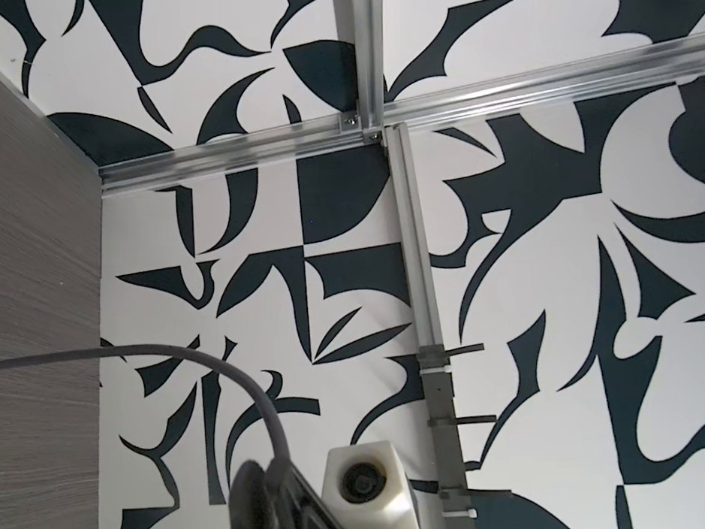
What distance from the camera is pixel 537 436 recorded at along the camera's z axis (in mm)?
652

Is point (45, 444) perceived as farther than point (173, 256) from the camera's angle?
No

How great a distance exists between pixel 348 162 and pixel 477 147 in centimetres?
17.2

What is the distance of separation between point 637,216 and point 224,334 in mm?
542

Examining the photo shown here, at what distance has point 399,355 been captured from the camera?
690 mm

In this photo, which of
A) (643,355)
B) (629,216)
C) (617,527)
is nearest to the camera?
(617,527)

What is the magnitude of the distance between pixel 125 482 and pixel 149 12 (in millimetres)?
568

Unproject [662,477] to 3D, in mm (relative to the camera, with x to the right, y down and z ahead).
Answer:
(333, 227, 637)

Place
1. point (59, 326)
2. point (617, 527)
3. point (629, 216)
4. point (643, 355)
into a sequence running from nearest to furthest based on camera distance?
point (59, 326)
point (617, 527)
point (643, 355)
point (629, 216)

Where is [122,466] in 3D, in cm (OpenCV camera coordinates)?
(-32.8, 27.1, 65.0)

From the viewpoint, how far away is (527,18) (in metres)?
0.679

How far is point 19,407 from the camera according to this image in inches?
17.99

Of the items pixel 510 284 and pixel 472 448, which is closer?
pixel 472 448

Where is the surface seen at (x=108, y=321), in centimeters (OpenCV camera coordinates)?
(-37.4, 8.1, 71.2)

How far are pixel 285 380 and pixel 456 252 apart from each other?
27.7cm

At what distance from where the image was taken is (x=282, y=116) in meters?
0.757

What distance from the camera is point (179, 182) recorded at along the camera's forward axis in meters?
0.777

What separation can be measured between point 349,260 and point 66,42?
439 mm

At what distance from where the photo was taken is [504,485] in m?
0.635

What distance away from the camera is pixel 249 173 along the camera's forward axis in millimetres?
778

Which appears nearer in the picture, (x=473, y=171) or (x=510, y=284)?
(x=510, y=284)

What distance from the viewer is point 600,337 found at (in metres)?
0.686

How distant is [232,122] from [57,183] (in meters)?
0.264
